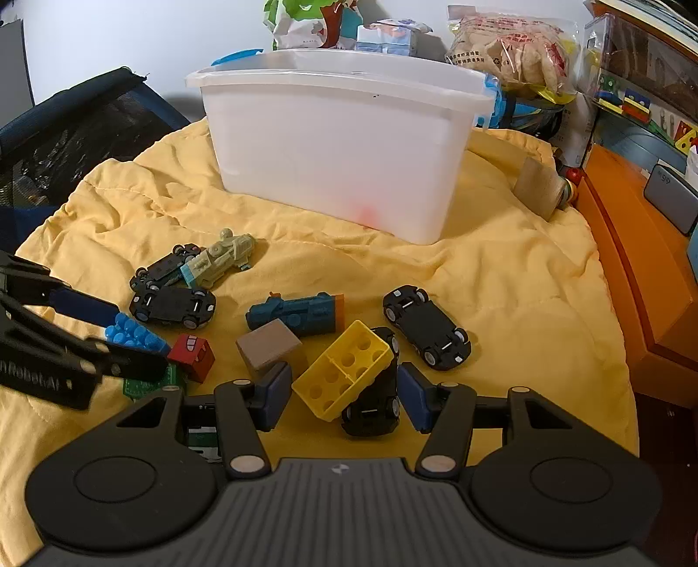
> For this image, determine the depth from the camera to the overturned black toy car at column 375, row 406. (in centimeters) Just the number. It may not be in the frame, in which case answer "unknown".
15.4
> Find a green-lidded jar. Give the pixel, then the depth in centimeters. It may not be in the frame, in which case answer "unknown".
unknown
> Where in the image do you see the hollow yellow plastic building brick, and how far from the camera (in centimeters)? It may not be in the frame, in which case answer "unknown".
column 345, row 375, 14.7 cm
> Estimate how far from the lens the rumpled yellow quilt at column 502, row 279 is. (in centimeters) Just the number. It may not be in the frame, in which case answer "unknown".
22.8
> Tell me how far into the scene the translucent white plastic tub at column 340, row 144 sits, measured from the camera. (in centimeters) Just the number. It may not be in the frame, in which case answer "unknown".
23.6
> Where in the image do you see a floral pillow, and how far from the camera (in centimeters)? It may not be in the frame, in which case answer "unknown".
unknown
